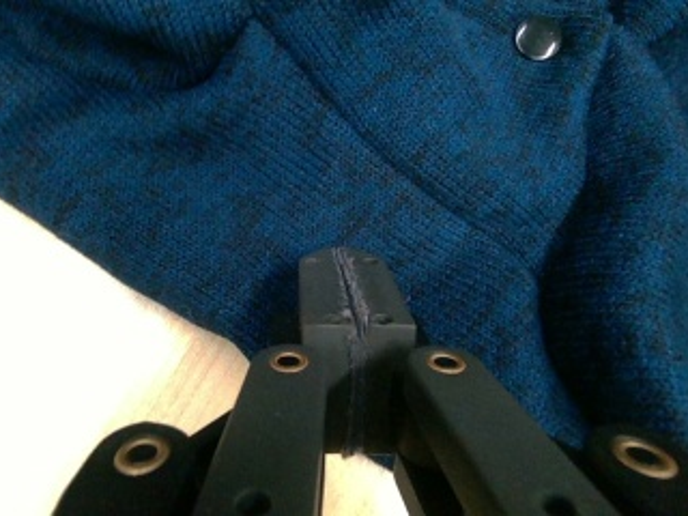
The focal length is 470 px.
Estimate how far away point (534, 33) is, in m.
0.14
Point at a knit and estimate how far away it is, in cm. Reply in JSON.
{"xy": [443, 138], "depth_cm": 12.7}
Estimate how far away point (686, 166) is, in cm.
12.9
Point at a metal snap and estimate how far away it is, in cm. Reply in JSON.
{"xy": [538, 37], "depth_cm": 13.6}
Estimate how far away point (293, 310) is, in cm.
9.5
